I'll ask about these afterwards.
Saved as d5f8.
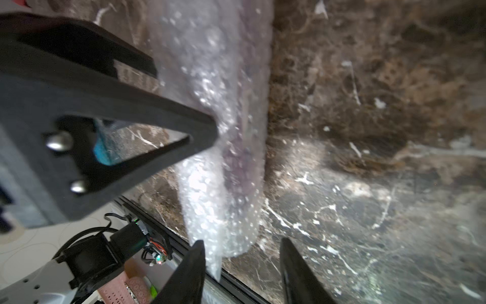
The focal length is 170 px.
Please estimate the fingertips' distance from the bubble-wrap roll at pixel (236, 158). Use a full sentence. The straight-line distance between the gripper tips and the bubble-wrap roll at pixel (236, 158) is 48 millimeters.
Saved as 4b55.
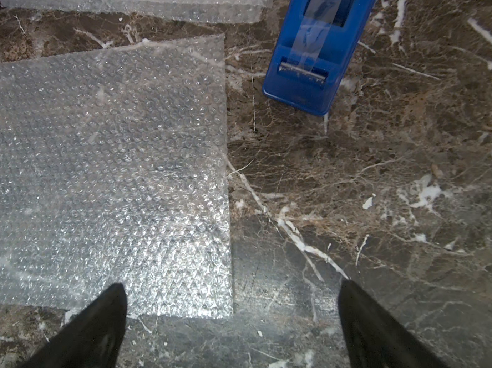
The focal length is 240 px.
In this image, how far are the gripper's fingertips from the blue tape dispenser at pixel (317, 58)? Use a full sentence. The Euclidean distance from the gripper fingertips to the blue tape dispenser at pixel (317, 58) is 143 millimeters.
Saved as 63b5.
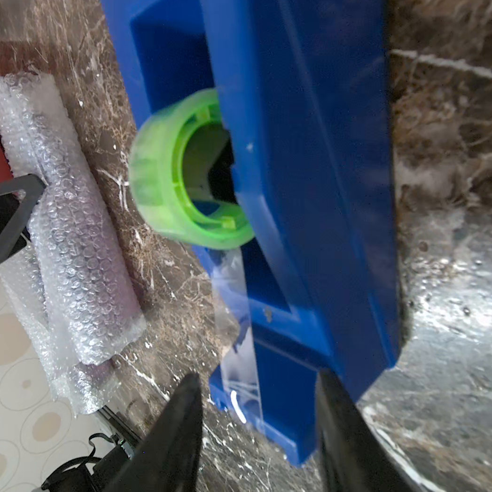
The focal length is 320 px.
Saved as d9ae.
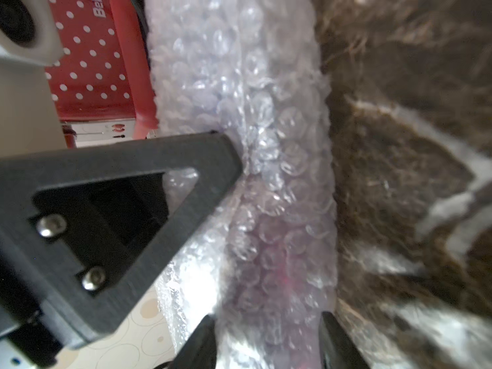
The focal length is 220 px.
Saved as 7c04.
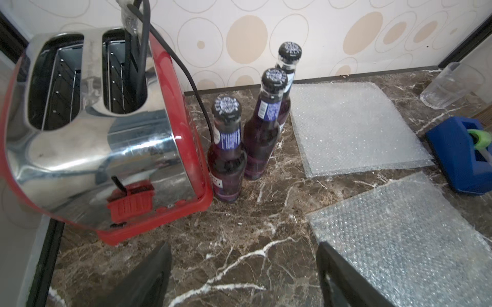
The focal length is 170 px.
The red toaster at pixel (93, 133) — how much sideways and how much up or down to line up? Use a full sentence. Lining the jaws up with the red toaster at pixel (93, 133) requires a translation of 138 millimeters left and 33 millimeters up.
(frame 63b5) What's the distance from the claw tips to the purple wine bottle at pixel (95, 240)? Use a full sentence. Measured from the fingertips, the purple wine bottle at pixel (95, 240) is 258 millimeters away.
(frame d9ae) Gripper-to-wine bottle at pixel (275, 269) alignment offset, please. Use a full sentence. To center the wine bottle at pixel (275, 269) on the tool axis, the gripper moves 2 millimeters right and 28 millimeters up.
